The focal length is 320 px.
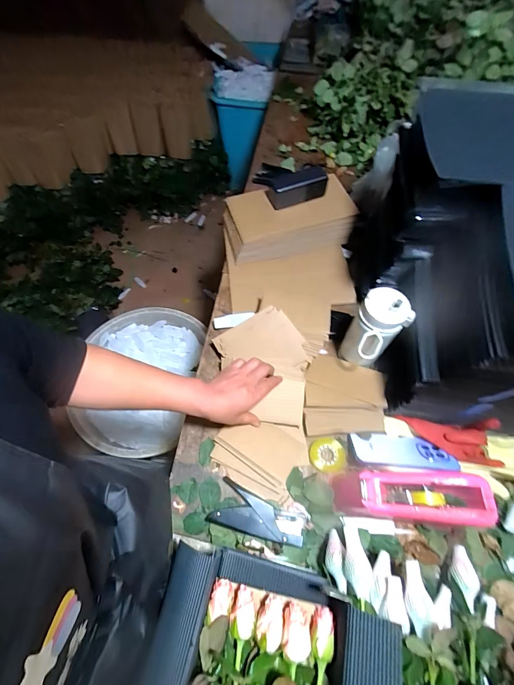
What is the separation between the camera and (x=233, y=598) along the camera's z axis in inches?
14.26

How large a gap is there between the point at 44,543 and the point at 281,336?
0.486 m

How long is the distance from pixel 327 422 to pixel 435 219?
1.155 ft

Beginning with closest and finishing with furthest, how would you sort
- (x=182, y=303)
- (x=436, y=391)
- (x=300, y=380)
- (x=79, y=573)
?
1. (x=79, y=573)
2. (x=436, y=391)
3. (x=300, y=380)
4. (x=182, y=303)

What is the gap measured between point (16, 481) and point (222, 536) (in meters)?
0.396

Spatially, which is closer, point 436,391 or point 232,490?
point 436,391

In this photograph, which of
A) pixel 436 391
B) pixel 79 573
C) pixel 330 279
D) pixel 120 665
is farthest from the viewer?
pixel 330 279

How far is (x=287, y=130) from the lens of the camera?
1102mm

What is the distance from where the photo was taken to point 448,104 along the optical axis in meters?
0.476

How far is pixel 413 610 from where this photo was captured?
1.340ft

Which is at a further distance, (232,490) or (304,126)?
(304,126)

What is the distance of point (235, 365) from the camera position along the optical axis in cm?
55.6

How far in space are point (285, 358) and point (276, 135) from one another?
82.7 cm

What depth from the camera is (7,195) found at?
1.629 metres

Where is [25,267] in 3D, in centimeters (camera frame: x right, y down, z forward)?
(-142.6, -45.8, 186.9)

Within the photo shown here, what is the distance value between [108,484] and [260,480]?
26.0cm

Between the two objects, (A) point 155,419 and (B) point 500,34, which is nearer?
(B) point 500,34

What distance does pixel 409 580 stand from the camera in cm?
43.4

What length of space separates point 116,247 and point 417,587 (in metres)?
2.055

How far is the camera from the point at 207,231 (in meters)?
1.981

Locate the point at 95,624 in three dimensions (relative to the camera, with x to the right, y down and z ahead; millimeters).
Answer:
(-150, 260, 280)

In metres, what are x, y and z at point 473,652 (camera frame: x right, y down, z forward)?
(0.273, 0.396, 0.420)

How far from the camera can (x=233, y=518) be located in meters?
0.511
